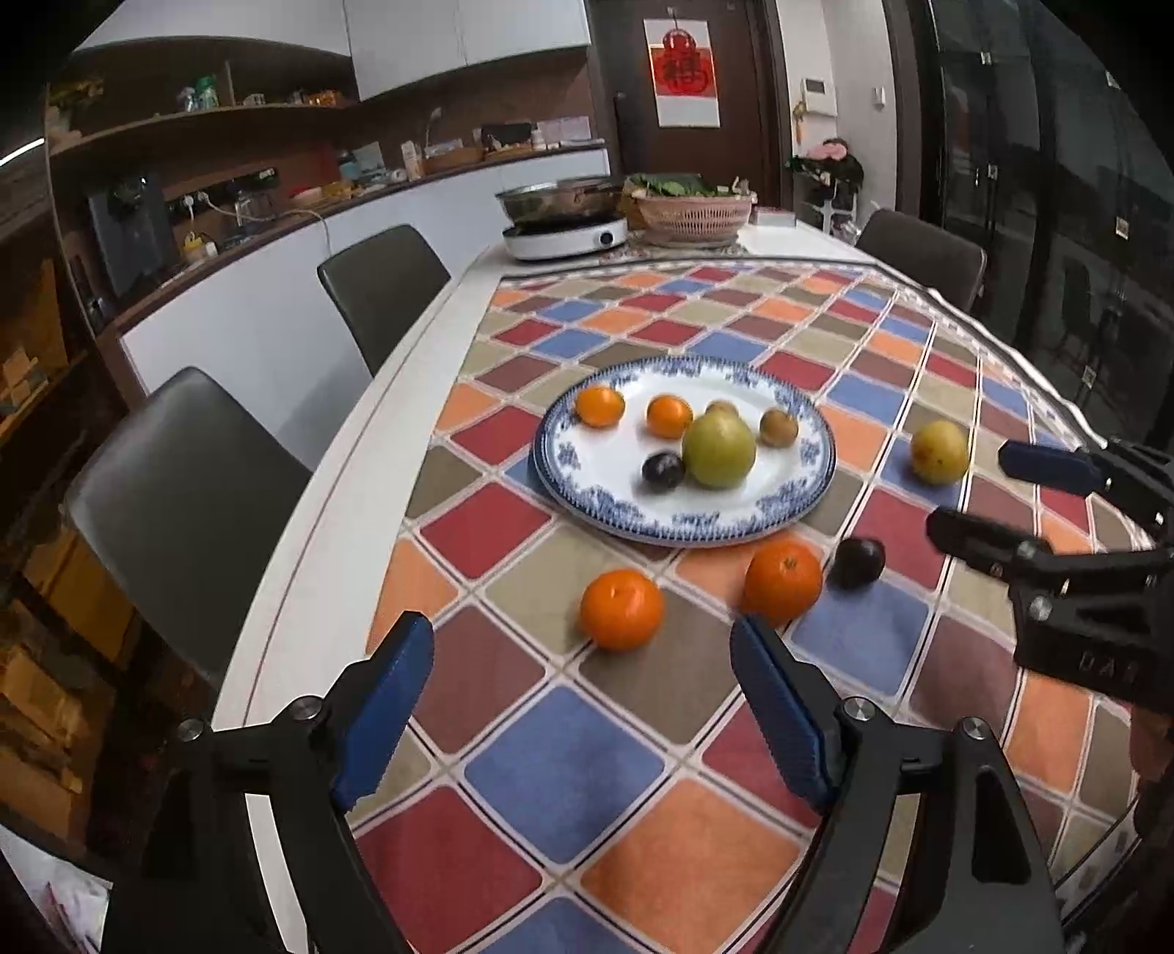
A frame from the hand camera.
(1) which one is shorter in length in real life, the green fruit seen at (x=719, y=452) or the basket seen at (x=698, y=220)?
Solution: The green fruit
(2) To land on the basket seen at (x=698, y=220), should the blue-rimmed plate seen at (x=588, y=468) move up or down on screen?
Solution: Up
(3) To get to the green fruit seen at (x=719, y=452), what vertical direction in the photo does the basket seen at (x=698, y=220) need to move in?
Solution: Down
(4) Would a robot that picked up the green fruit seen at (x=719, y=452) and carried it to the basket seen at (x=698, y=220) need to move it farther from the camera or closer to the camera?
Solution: Farther
